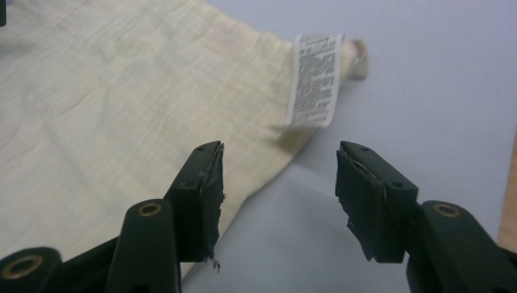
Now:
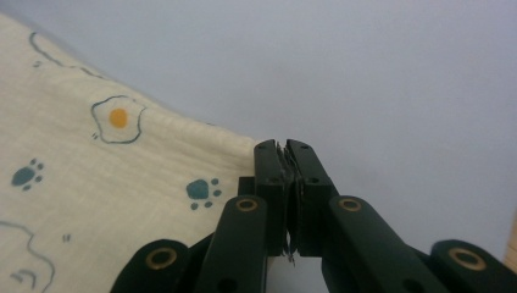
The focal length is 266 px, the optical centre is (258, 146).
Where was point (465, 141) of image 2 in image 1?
[444, 127]
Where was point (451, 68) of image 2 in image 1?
[423, 55]
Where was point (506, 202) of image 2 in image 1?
[494, 186]
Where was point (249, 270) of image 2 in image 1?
on the gripper
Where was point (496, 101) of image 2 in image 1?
[474, 82]
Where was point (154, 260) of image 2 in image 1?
on the gripper
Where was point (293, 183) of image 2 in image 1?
on the gripper
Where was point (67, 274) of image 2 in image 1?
out of view
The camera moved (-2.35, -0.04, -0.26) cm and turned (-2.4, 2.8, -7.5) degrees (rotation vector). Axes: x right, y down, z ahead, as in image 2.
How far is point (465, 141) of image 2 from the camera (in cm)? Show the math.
Match in image 1: (444, 127)
Lens distortion: small
With the camera's turn undone = (444, 127) rotated by (2.4, -2.8, 7.5) degrees = (427, 140)
Parallax in x = 427 - 465 = -38 px
Pixels from centre = 427 - 258 = 169 px
Depth = (focal length · move right - pixels from centre · move ahead) / parallax = (266 · (-2.35) - 169 · (-0.26)) / (-38) = (-625.1 - (-43.94)) / (-38) = -581.16 / (-38) = 15.3 cm
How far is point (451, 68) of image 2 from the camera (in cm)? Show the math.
Match in image 1: (423, 55)
Lens distortion: small
With the camera's turn undone = (423, 55) rotated by (2.4, -2.8, 7.5) degrees = (418, 67)
Parallax in x = 418 - 451 = -33 px
Pixels from centre = 418 - 258 = 160 px
Depth = (focal length · move right - pixels from centre · move ahead) / parallax = (266 · (-2.35) - 160 · (-0.26)) / (-33) = (-625.1 - (-41.6)) / (-33) = -583.5 / (-33) = 17.7 cm
